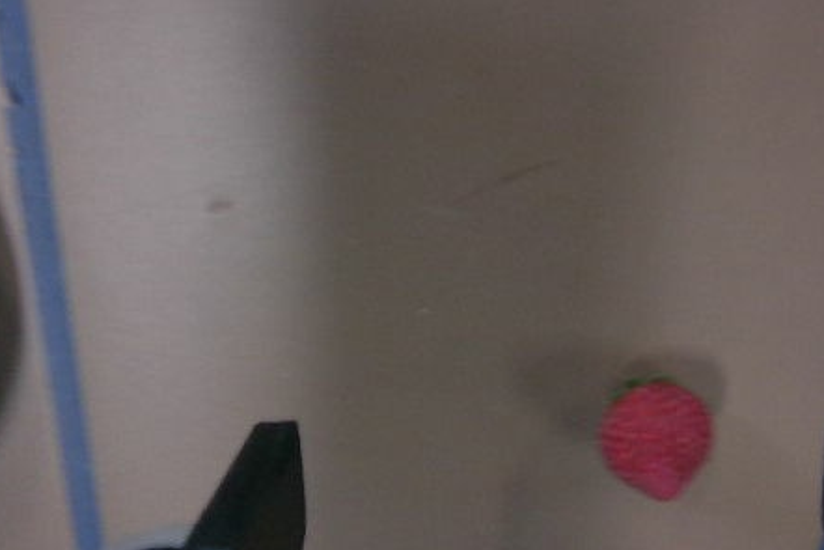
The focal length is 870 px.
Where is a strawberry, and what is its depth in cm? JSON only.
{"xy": [655, 433], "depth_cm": 25.0}
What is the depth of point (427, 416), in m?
0.27
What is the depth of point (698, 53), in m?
0.21
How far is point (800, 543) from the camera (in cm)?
27.3
